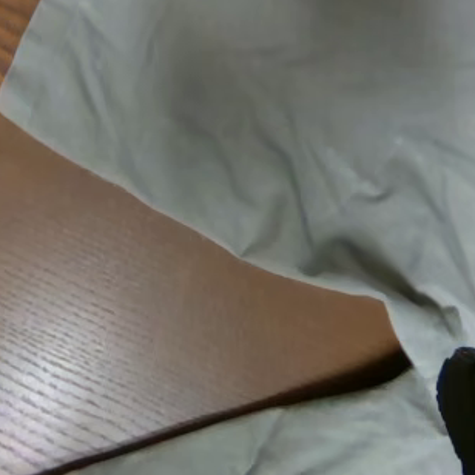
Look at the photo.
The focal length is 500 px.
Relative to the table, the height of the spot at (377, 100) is 0.0 cm.
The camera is 26.5 cm above the table.
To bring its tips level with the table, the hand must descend 17.0 cm.
